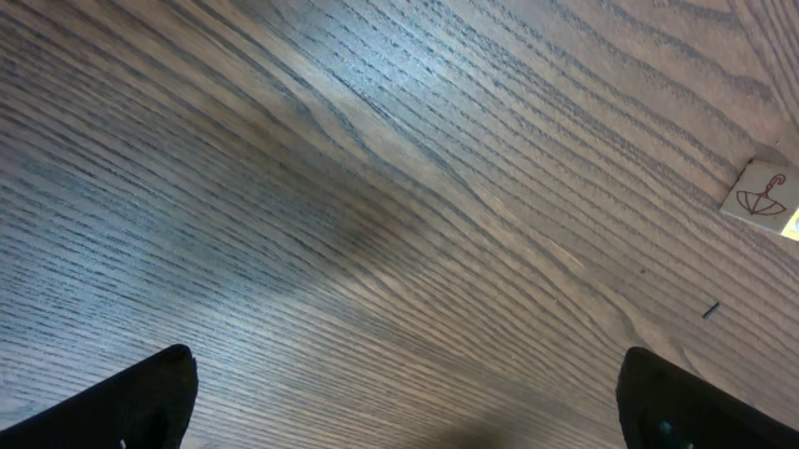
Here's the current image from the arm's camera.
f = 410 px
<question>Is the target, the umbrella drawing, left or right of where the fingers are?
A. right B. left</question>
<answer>A. right</answer>
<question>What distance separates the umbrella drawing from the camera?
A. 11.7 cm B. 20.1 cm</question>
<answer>B. 20.1 cm</answer>
